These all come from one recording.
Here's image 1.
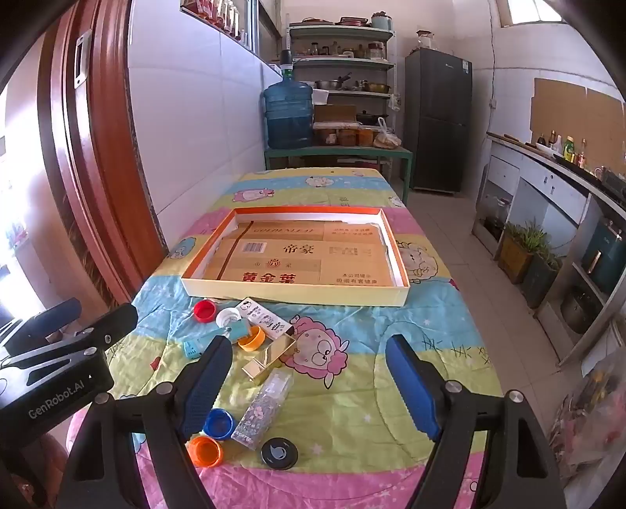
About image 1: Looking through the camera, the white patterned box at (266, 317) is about 27.0 centimetres away.
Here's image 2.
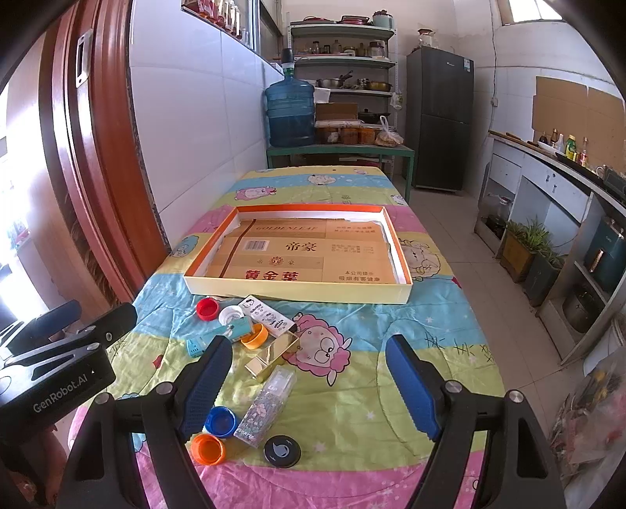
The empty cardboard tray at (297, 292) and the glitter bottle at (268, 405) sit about 14.2 centimetres from each other.
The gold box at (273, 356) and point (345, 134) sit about 127.5 centimetres from each other.
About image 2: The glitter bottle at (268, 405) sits 18.0 centimetres from the camera.
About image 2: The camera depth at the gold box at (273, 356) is 22.1 centimetres.
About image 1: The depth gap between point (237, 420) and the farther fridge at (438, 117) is 142.1 centimetres.
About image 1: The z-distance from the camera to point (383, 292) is 27.5 centimetres.
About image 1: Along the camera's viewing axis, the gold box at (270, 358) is 22.1 centimetres out.
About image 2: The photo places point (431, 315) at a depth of 26.9 centimetres.
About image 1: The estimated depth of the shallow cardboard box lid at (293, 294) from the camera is 28.8 centimetres.
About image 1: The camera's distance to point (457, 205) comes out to 186.8 centimetres.
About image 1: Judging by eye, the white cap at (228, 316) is 27.4 centimetres from the camera.
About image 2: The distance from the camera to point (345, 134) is 115.2 centimetres.
